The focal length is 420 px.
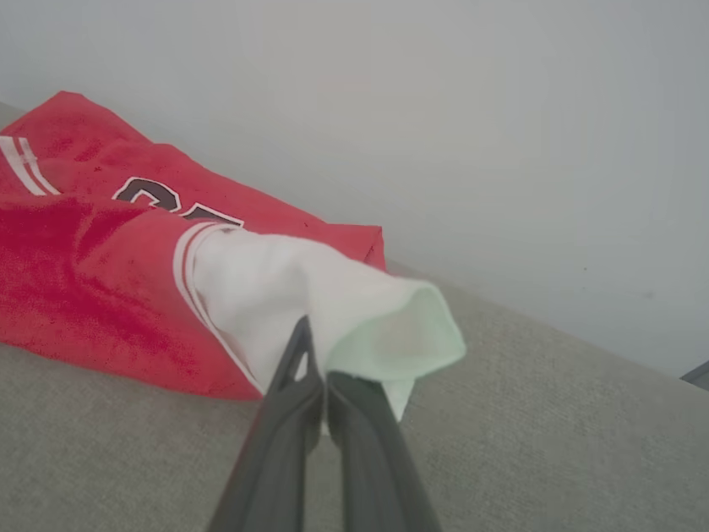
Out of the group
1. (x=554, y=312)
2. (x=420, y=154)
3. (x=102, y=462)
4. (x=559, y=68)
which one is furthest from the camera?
(x=554, y=312)

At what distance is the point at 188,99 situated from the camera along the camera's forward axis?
43.5 cm

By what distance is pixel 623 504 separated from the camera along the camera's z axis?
248 millimetres

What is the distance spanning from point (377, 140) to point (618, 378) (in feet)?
0.91

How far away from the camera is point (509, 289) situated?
19.89 inches

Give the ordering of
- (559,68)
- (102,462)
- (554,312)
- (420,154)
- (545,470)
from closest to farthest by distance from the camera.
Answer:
(102,462) < (545,470) < (559,68) < (420,154) < (554,312)

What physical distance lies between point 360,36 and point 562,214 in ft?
0.82

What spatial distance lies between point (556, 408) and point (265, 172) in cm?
36.2

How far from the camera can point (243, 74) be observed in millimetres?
399

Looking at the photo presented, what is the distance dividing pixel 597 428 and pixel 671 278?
0.24 m

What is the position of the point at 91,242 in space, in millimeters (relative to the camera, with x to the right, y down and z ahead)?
(-156, -14, 236)

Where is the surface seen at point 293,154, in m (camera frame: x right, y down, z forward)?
(-0.066, -0.121, 0.451)

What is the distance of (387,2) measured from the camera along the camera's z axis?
0.32 metres

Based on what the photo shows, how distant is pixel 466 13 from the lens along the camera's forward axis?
31.6cm

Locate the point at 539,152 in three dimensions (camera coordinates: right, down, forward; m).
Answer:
(0.162, -0.100, 0.381)

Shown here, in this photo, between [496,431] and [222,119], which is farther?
[222,119]

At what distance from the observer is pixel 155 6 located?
37.0 centimetres

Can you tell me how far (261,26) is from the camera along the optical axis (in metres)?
0.36

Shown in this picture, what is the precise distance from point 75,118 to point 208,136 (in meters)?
0.15

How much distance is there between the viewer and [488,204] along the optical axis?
432mm

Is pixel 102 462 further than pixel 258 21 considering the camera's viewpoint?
No

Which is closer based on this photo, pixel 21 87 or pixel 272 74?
pixel 272 74

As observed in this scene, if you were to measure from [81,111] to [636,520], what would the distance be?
48.0cm
